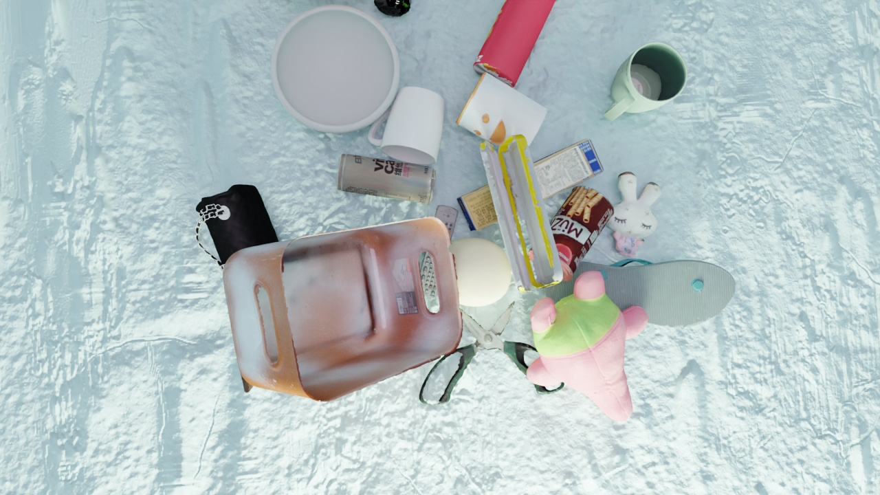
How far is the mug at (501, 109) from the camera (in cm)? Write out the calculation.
Endpoints: (469, 97), (536, 134)
Actual size ≈ 11.0 cm
Size in pixels = √((536 − 469)² + (134 − 97)²) = 77 px
Focal length ≈ 630 px
Depth = focal length × actual size / size in pixels = 630 × 11.0 / 77 = 90.0 cm
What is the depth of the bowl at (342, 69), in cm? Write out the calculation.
Endpoints: (271, 69), (399, 69)
Actual size ≈ 18.0 cm
Size in pixels = 399 − 271 = 128 px
Depth = focal length × actual size / size in pixels = 630 × 18.0 / 128 = 88.6 cm
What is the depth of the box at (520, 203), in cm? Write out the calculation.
Endpoints: (503, 141), (542, 287)
Actual size ≈ 20.2 cm
Size in pixels = √((542 − 503)² + (287 − 141)²) = 151 px
Depth = focal length × actual size / size in pixels = 630 × 20.2 / 151 = 84.3 cm
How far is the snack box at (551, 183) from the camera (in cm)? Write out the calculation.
Endpoints: (464, 216), (597, 154)
Actual size ≈ 21.2 cm
Size in pixels = √((597 − 464)² + (216 − 154)²) = 147 px
Depth = focal length × actual size / size in pixels = 630 × 21.2 / 147 = 90.9 cm
